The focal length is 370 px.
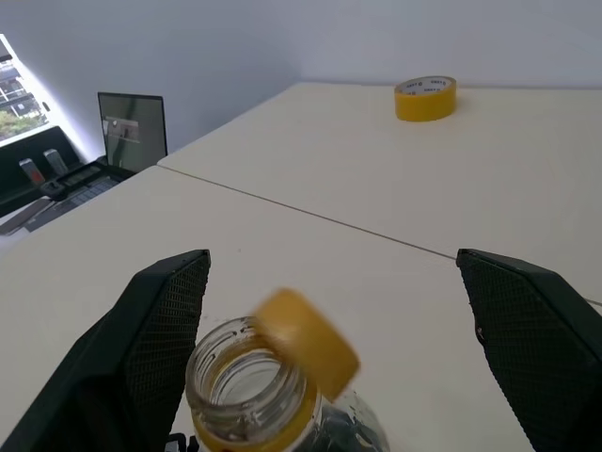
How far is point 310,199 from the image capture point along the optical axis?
420 millimetres

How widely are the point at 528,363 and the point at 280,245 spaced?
0.30 meters

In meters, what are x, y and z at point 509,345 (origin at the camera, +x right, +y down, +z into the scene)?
(0.045, 0.025, 0.079)

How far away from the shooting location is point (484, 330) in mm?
89

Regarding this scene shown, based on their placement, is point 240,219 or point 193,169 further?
point 193,169

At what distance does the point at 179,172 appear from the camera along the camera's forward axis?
572 millimetres

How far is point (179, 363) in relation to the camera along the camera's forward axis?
0.08 metres

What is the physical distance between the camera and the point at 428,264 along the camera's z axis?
0.30 metres

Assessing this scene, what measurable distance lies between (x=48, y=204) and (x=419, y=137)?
899mm

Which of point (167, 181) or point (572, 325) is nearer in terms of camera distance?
point (572, 325)

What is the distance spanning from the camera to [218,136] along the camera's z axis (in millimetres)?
672

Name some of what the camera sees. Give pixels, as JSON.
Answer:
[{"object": "yellow cap", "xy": [307, 341]}]

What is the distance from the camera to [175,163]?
23.75 inches

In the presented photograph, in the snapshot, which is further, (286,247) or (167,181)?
(167,181)

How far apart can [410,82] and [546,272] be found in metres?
0.53

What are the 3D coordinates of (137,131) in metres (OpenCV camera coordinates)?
(-0.373, -0.223, 0.860)

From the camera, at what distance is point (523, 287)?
0.242 ft

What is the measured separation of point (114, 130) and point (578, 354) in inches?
40.01
